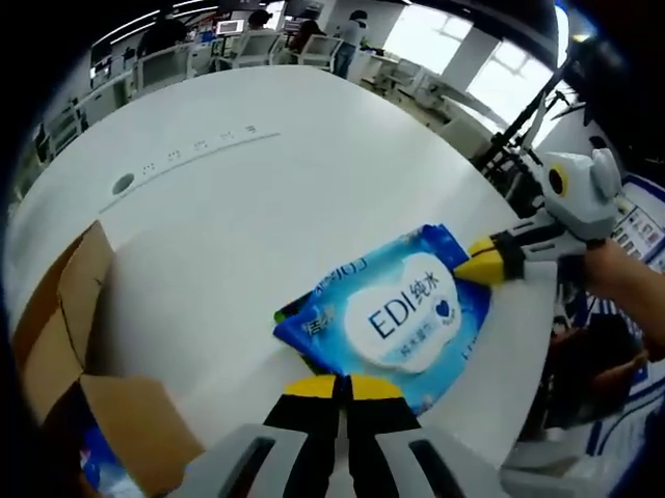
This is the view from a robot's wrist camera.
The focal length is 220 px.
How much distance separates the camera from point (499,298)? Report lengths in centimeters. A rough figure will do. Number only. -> 25
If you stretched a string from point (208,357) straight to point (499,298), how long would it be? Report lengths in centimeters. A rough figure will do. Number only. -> 34
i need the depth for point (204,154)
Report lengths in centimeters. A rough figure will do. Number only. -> 22
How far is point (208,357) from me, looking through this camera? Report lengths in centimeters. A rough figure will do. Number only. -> 13
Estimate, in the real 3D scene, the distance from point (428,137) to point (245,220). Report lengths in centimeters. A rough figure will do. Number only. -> 49
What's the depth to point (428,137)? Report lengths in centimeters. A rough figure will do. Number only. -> 44
